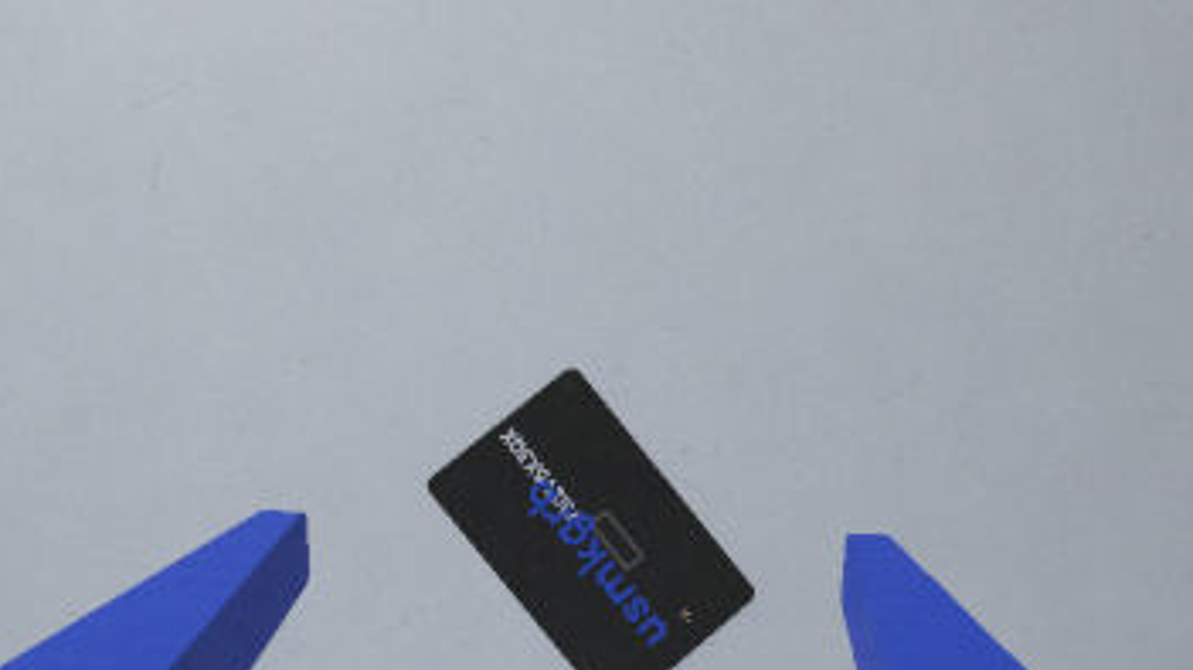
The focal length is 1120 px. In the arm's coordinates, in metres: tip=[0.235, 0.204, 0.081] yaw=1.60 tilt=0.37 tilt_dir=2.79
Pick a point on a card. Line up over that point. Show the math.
Card: pixel (593, 539)
Spot straight below the gripper: (546, 470)
Error right in the image ≈ 0.014 m
Error up in the image ≈ -0.019 m
Image right, in the arm's axes = (cos(yaw), sin(yaw)) = (cos(1.60), sin(1.60)) = (-0.029, 1.000)
Image up, in the arm's axes = (-sin(yaw), cos(yaw)) = (-1.000, -0.029)
Move = error right × image right + error up × image up = 0.014 × (-0.029, 1.000) + (-0.019) × (-1.000, -0.029) = (0.019, 0.015) m
Goal = tip + move = (0.235, 0.204) + (0.019, 0.015) = (0.254, 0.219) m
Distance to move = √(0.019² + 0.015²) = 0.024 m
Lined up to begin with (within 0.02 m)? 0.024 ≥ 0.02, so no
